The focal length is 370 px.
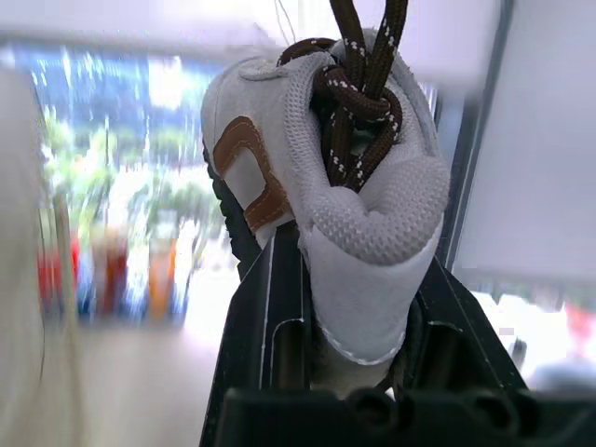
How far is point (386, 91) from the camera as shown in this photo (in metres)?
0.071

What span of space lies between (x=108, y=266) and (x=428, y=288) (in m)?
0.983

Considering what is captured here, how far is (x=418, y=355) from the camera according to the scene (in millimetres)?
64

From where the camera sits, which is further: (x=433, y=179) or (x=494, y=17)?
(x=494, y=17)

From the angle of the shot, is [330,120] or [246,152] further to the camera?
[246,152]

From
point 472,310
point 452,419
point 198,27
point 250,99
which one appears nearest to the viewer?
point 452,419

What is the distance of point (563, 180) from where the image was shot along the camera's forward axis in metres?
0.807

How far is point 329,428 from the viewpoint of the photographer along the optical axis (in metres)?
0.043

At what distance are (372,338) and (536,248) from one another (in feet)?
3.200

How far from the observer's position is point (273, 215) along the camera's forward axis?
91mm

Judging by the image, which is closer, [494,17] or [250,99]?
[250,99]

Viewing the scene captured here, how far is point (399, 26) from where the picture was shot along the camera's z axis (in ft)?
0.219

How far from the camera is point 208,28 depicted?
841mm

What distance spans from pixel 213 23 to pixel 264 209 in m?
0.892

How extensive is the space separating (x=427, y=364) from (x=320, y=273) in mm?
26

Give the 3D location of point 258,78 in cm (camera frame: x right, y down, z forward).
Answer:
(-1.0, -3.5, 8.8)

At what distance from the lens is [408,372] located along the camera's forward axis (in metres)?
0.066

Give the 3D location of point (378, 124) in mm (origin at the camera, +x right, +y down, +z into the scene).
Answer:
(16, -20, 72)

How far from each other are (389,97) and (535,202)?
93.2 centimetres

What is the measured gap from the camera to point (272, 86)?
80mm

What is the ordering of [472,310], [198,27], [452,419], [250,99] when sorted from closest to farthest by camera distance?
[452,419]
[472,310]
[250,99]
[198,27]

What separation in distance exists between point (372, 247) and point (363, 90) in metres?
0.033

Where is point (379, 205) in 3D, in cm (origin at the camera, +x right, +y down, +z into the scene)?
(1.4, -0.3, 6.3)
